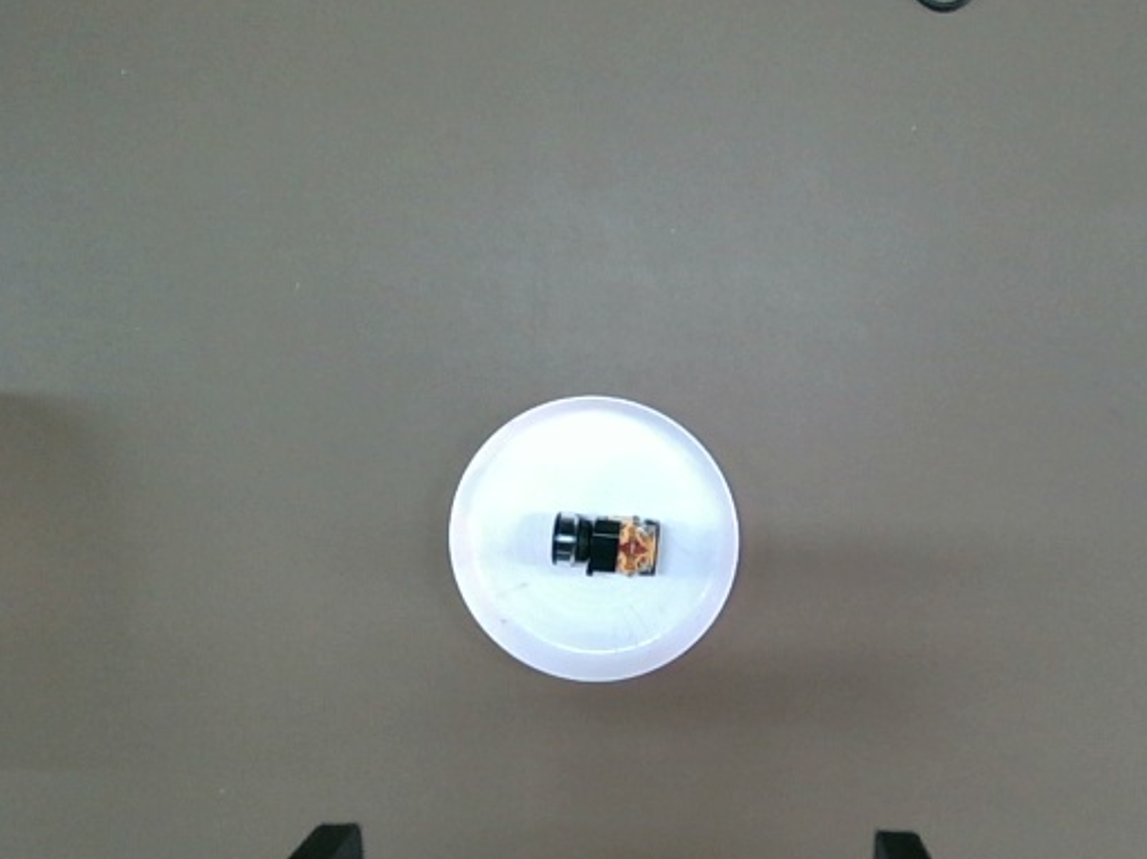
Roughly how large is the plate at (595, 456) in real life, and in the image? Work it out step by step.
Actual span ≈ 18.5 cm
Edges: (450, 539), (737, 539)
Apparent span = 737 - 450 = 287 px
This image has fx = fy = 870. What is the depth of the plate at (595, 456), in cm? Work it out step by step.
Depth = focal length · actual span / apparent span = 870 · 18.5 / 287 = 56.1 cm
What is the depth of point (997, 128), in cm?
53.4
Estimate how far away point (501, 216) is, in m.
0.545
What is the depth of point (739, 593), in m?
0.581
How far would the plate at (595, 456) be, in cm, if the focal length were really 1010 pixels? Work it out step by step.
Depth = focal length · actual span / apparent span = 1010 · 18.5 / 287 = 65.1 cm
